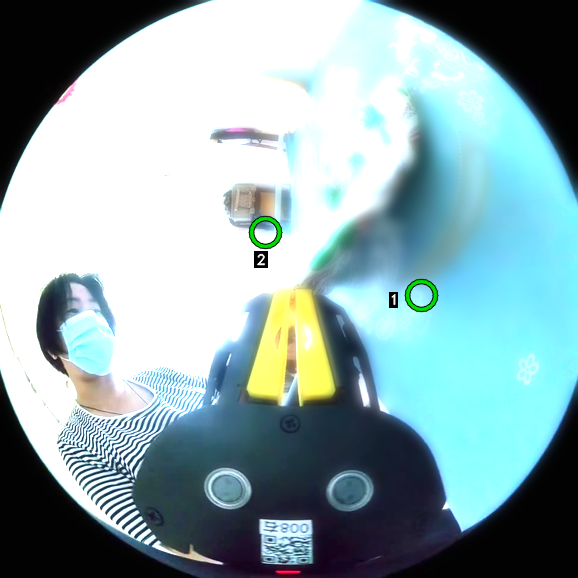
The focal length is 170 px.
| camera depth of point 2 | 3.83 m |
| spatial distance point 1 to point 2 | 4.00 m |
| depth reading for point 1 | 0.21 m |
